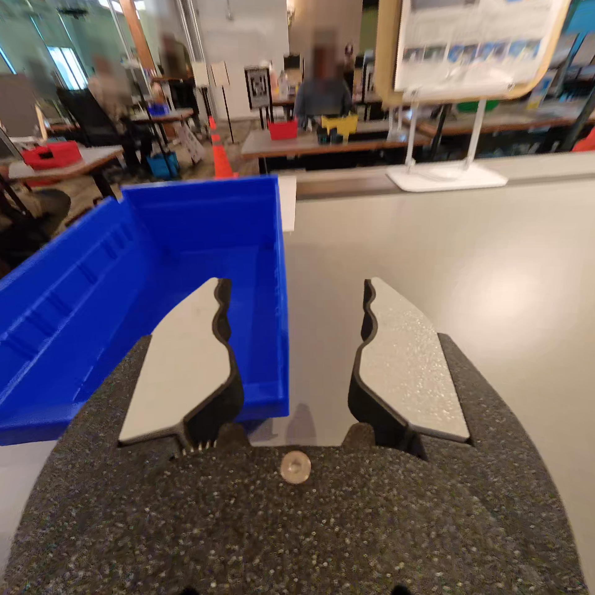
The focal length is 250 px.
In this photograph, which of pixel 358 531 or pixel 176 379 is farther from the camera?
pixel 176 379

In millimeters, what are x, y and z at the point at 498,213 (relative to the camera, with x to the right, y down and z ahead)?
(354, -148, 441)

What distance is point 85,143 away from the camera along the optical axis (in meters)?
3.187

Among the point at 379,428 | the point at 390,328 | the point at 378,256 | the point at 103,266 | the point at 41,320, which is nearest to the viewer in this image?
the point at 379,428

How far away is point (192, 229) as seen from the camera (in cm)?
38.0

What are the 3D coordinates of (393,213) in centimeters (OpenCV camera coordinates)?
(17.9, -15.7, 46.7)

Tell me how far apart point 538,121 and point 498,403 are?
7.643 ft

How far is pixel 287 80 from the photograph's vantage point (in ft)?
11.097

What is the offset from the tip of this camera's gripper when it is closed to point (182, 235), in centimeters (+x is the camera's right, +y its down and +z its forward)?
(-17.8, -8.6, 24.2)

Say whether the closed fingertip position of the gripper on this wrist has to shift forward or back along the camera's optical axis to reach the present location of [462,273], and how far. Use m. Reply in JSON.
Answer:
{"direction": "forward", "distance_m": 0.182}

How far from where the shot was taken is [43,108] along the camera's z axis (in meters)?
3.548

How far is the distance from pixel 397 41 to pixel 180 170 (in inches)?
163.01

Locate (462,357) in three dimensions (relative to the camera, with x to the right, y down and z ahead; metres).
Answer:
(0.052, 0.019, 0.079)

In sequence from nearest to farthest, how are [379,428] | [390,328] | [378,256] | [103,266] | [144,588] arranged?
[144,588] < [379,428] < [390,328] < [103,266] < [378,256]

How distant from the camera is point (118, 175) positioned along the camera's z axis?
3659 millimetres

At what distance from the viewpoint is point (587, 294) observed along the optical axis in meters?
0.287

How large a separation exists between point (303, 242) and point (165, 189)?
209 millimetres

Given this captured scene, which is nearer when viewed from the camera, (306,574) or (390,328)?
(306,574)

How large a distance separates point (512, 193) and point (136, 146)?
4376mm

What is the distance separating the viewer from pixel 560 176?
0.552m

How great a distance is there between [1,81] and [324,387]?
3117mm

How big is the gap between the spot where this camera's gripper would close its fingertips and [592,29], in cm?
887.3

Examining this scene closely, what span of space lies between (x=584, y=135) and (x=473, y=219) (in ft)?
7.536

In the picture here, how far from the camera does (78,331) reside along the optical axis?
24.1 cm

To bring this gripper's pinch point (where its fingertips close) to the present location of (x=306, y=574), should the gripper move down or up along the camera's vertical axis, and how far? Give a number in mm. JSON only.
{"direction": "down", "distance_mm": 52}

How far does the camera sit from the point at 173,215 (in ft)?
1.196

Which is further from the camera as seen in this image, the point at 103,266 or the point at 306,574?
the point at 103,266
